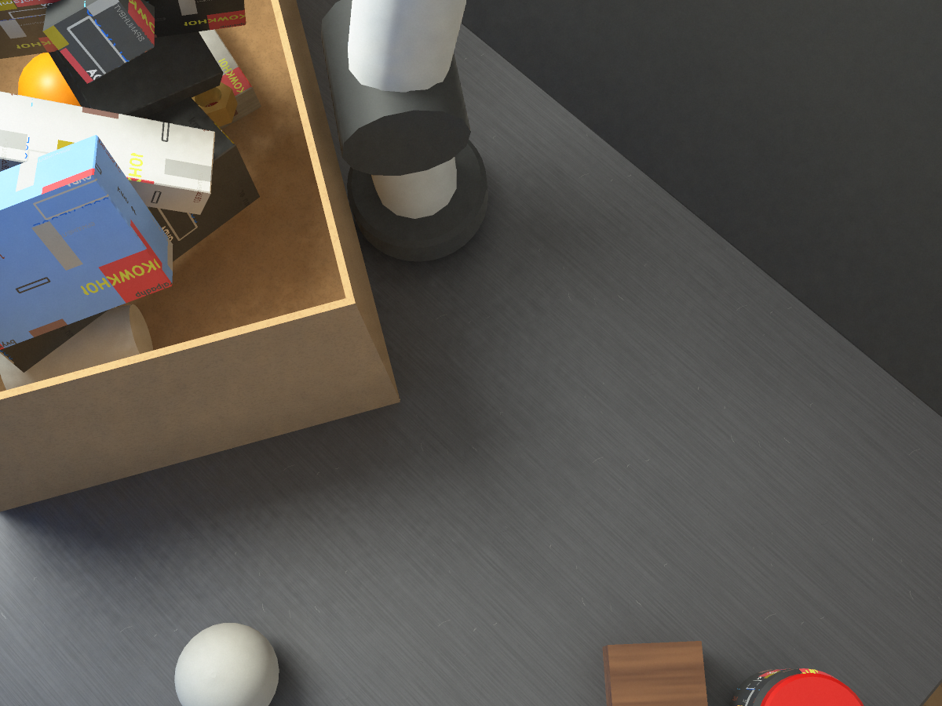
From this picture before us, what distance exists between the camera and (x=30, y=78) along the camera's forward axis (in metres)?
0.806

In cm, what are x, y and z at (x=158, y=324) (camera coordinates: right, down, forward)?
(-23.4, -2.2, 81.8)

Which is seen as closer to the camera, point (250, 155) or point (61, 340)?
point (61, 340)

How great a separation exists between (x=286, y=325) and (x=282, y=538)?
236 millimetres

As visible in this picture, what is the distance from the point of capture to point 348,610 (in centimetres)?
75.5

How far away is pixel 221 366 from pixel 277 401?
9.5cm

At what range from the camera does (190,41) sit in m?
0.730

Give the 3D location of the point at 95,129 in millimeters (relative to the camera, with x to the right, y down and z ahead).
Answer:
(-227, -135, 658)

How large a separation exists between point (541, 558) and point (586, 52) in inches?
31.78

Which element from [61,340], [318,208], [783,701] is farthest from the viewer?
[318,208]

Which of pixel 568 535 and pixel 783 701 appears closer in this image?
pixel 783 701

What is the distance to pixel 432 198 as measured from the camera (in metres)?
0.773

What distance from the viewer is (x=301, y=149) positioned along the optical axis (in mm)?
854

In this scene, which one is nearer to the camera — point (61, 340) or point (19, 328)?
point (19, 328)

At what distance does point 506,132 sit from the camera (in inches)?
33.58

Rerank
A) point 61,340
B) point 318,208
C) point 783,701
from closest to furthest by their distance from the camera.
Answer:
1. point 783,701
2. point 61,340
3. point 318,208

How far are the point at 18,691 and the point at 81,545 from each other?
10.5 cm

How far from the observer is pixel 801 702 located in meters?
0.628

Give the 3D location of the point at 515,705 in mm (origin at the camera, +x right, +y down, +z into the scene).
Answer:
(30, 237, 732)

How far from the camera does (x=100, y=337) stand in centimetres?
75.5

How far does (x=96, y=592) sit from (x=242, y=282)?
24.7 centimetres

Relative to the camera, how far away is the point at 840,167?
1140mm

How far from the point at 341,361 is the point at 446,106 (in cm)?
16.6
